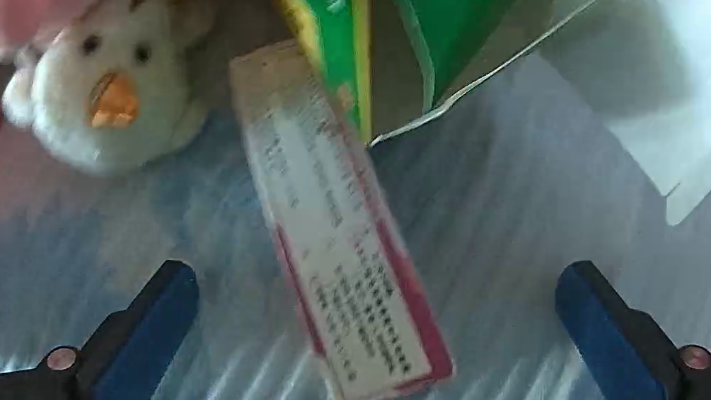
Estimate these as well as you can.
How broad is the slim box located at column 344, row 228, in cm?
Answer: I'd say 3.2 cm.
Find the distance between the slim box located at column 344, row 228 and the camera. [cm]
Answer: Around 11.0 cm.
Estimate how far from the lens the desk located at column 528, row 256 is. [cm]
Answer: The depth is 11.4 cm.
